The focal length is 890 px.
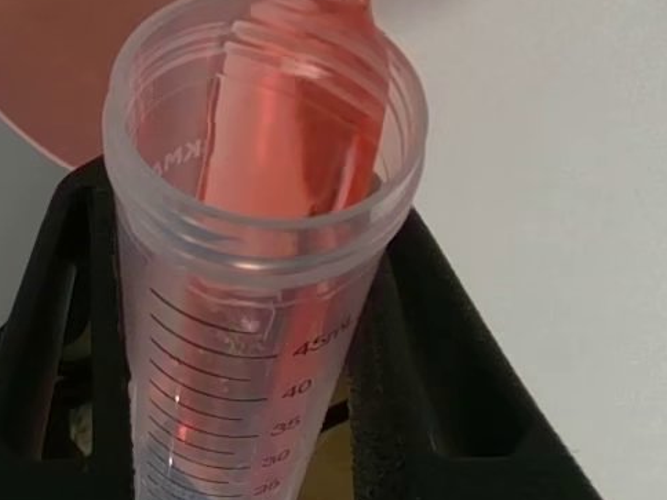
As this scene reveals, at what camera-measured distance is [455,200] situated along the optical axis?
31.7 cm

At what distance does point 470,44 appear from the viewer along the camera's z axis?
0.27 meters

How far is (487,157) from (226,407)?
7.89 inches

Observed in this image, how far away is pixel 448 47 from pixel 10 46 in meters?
0.14

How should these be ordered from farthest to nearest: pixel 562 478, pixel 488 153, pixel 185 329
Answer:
pixel 488 153 > pixel 185 329 > pixel 562 478

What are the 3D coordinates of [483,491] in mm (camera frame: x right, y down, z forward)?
(12, 20, 79)

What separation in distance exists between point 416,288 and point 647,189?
191mm

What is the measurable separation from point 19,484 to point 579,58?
221mm

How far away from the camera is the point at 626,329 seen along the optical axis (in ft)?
1.04

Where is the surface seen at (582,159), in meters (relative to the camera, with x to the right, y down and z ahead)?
(0.071, -0.027, 0.282)

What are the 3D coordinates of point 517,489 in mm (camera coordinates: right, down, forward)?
(15, 20, 79)

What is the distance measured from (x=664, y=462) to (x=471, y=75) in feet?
0.54

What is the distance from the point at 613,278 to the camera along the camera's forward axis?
305 mm

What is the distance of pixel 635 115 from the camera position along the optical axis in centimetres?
26.4

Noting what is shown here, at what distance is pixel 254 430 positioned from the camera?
12.0 centimetres

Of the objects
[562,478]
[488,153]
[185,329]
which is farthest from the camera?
[488,153]

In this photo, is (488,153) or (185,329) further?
(488,153)

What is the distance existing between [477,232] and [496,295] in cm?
2.9

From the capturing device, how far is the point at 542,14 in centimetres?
25.7

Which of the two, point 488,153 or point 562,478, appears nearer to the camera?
point 562,478

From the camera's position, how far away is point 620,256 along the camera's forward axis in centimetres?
29.9

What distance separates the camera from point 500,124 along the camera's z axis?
288 millimetres
